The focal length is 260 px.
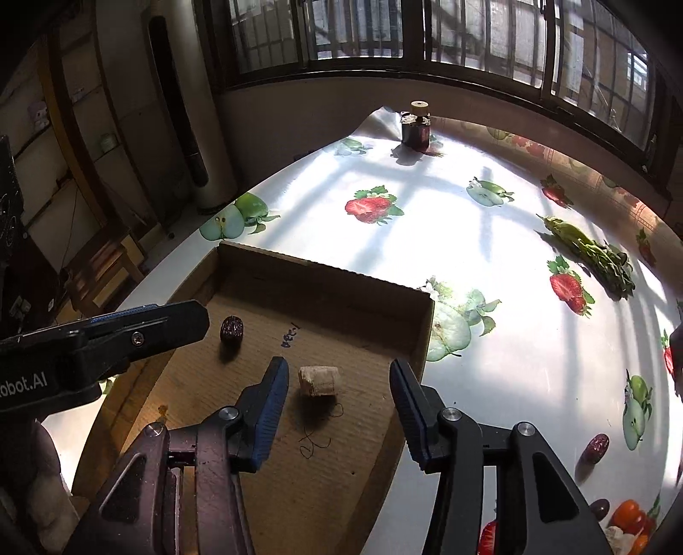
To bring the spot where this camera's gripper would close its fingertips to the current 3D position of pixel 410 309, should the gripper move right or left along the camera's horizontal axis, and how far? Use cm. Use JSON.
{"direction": "right", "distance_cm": 5.3}

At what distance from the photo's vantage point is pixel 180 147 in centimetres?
135.3

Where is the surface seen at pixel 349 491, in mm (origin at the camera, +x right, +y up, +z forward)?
(8, -123, 131)

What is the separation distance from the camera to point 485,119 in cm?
76.5

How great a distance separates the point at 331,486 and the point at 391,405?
0.069 meters

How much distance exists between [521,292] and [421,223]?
13.7 centimetres

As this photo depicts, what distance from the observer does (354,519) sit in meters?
0.118

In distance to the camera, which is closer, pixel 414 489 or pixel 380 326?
pixel 414 489

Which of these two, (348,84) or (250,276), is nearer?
(250,276)

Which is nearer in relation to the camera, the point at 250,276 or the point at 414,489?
the point at 414,489

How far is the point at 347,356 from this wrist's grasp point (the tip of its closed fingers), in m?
0.062

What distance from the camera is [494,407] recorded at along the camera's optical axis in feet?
0.508

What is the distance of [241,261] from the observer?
0.769ft

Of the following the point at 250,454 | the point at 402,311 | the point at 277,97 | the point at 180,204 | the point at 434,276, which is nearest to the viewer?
the point at 250,454

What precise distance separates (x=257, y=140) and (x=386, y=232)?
161.8cm

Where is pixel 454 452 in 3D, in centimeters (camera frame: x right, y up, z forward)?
(3.3, -4.4, 5.9)

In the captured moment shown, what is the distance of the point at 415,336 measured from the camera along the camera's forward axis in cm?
19.5

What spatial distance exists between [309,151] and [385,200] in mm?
1284

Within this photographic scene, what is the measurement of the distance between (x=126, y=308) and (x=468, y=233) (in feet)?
1.276

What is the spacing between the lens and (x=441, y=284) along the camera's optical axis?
228 mm

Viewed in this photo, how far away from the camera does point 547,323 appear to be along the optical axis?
0.189 meters

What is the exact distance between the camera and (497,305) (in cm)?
20.8

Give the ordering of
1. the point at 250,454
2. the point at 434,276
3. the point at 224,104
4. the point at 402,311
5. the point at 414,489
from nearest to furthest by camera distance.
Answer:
the point at 250,454 < the point at 414,489 < the point at 402,311 < the point at 434,276 < the point at 224,104

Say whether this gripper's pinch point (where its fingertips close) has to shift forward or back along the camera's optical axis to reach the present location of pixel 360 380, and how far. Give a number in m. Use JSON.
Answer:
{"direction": "forward", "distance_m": 0.049}

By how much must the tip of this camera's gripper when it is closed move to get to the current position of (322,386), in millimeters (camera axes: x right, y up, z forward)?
(-11, -22, 32)

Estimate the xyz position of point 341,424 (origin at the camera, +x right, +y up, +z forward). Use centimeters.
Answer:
(0.3, -8.6, 16.0)

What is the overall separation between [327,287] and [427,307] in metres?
0.081
